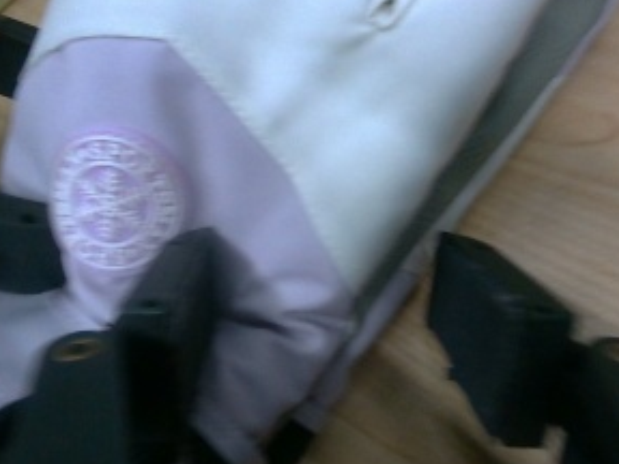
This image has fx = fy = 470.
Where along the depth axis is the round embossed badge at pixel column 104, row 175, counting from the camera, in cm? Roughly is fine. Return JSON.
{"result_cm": 9}
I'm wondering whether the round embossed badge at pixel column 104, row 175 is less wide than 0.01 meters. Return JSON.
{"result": false}
